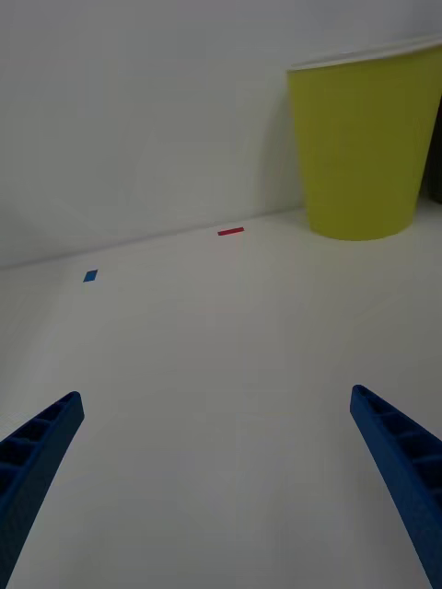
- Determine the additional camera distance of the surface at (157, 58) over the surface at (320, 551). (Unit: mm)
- approximately 313 mm
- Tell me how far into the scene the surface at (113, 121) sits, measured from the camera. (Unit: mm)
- approximately 565 mm
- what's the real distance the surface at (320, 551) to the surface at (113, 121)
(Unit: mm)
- approximately 597 mm
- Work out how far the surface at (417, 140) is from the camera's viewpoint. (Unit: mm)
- approximately 458 mm
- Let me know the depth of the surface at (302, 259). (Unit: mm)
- approximately 519 mm
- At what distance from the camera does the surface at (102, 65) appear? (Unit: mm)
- approximately 527 mm
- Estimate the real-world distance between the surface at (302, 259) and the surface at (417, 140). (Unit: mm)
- approximately 207 mm
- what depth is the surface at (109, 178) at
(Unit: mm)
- approximately 609 mm
